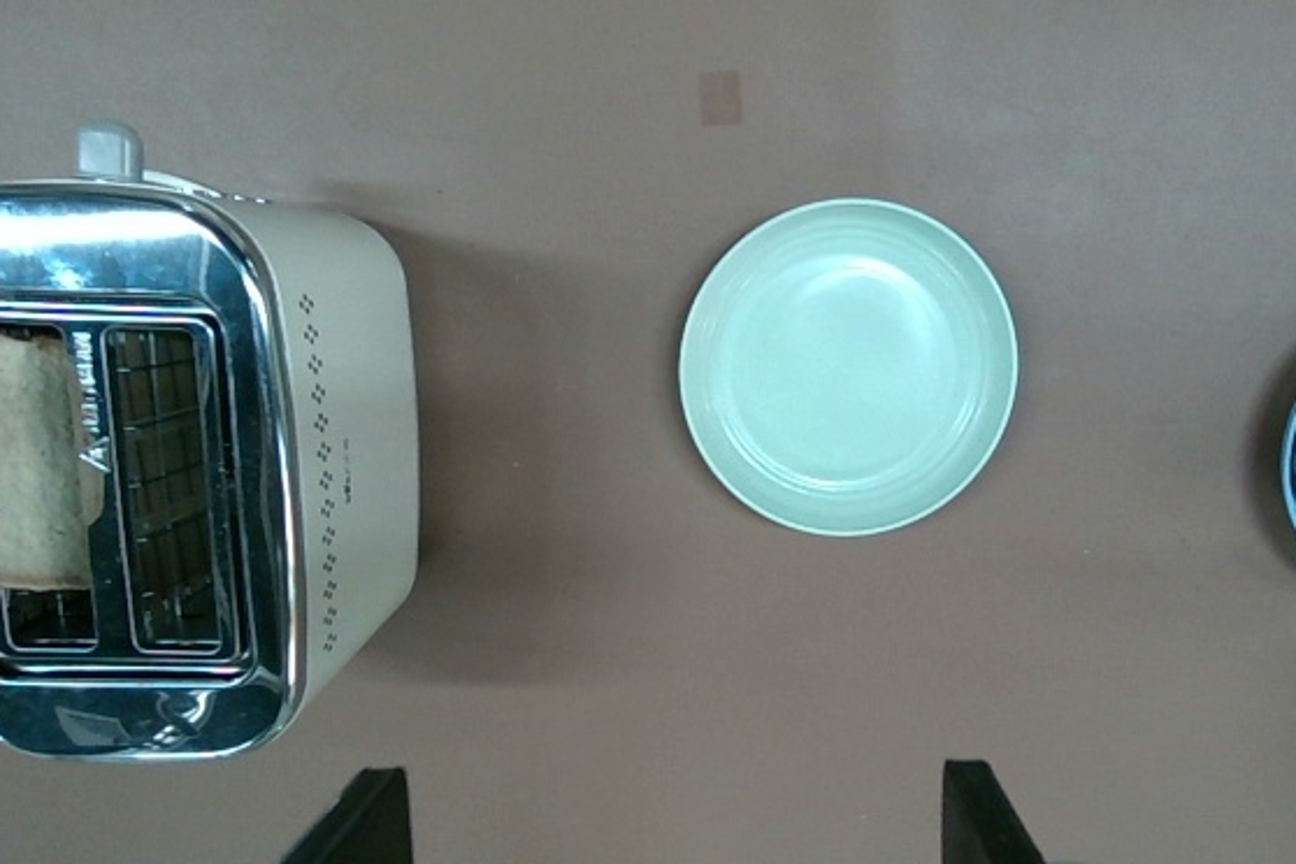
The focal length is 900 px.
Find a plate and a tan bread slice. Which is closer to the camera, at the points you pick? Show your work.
Plate: at (848, 351), depth: about 54.2 cm
Tan bread slice: at (38, 505), depth: about 36.6 cm
Depths: 36.6 < 54.2
Closer: tan bread slice
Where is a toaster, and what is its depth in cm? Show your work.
Location: (203, 377)
Opposite edges: (203, 186), (203, 755)
Apparent size = 755 - 186 = 569 px
Real size: about 24.6 cm
Depth = focal length * real size / apparent size = 900 * 24.6 / 569 = 38.9 cm
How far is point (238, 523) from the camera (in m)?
0.376
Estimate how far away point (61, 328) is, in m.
0.355
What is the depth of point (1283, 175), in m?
0.538
